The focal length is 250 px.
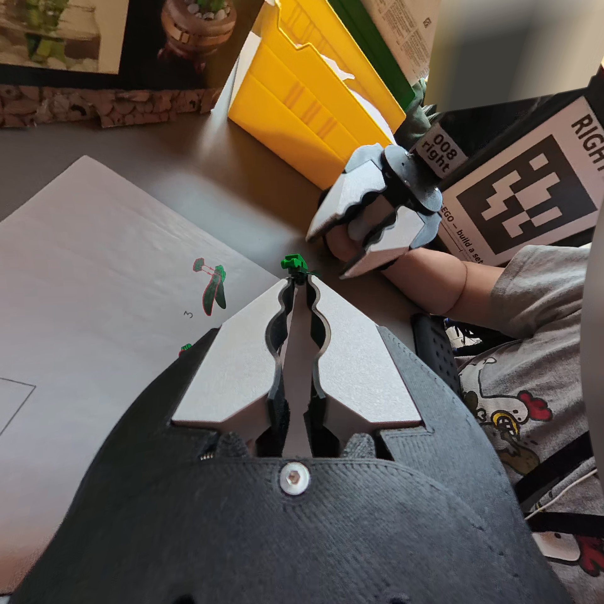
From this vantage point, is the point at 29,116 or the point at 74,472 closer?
the point at 74,472

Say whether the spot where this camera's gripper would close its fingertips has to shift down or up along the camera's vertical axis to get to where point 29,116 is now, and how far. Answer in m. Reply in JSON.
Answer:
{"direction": "up", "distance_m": 0.086}

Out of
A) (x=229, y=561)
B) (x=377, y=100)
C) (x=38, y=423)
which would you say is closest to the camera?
(x=229, y=561)

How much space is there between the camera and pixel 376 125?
0.880 feet

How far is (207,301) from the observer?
0.178m

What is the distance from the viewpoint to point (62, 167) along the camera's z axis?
147mm

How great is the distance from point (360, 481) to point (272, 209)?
258mm

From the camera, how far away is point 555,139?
408mm

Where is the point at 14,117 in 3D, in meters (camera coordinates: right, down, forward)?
(-0.150, -0.096, 0.132)

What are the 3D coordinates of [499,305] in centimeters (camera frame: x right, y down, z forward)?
(28.6, 0.6, 36.8)

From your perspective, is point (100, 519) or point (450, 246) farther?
point (450, 246)

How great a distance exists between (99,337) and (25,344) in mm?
25

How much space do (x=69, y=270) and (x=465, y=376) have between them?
0.463 m

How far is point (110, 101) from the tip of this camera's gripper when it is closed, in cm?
16.6

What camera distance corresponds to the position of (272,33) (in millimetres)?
205

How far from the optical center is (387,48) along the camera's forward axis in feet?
1.576

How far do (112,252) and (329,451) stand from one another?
0.651 feet

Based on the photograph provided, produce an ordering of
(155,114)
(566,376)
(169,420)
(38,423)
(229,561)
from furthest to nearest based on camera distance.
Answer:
(566,376) > (155,114) > (38,423) > (169,420) > (229,561)

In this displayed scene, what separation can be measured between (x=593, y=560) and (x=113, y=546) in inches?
14.51

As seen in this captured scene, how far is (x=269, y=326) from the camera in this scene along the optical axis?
97mm

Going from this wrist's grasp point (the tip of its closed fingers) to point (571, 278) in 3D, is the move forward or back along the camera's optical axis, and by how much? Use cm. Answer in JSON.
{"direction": "forward", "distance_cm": 16.7}

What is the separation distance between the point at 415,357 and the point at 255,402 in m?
0.052

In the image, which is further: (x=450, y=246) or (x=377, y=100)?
(x=450, y=246)

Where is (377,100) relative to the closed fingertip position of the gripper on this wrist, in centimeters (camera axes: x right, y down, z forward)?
(12.6, -32.1, 26.9)

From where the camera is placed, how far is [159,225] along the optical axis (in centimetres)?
17.5

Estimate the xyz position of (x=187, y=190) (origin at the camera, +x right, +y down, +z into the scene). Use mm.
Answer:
(-91, -88, 201)

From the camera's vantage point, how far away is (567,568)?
0.220 meters
